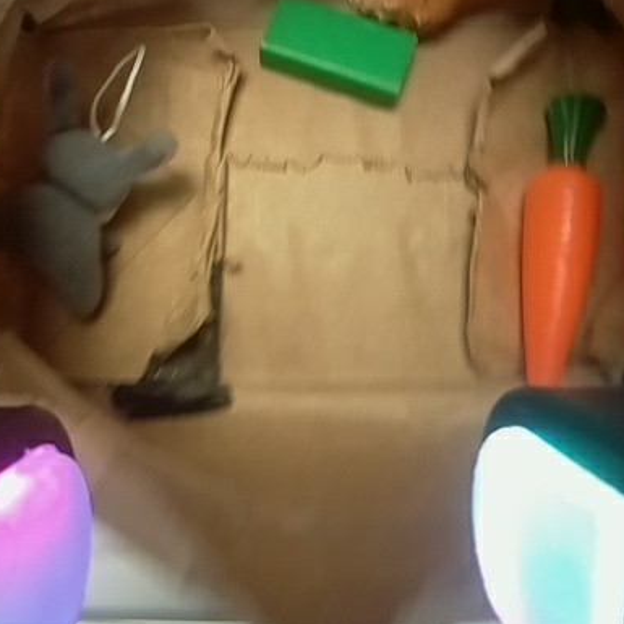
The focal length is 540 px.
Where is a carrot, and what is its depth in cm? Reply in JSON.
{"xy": [559, 261], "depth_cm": 20.6}
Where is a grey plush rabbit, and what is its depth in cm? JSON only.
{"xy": [78, 205], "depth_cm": 19.9}
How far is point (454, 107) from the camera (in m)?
0.231
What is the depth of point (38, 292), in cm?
22.4
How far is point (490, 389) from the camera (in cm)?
21.8
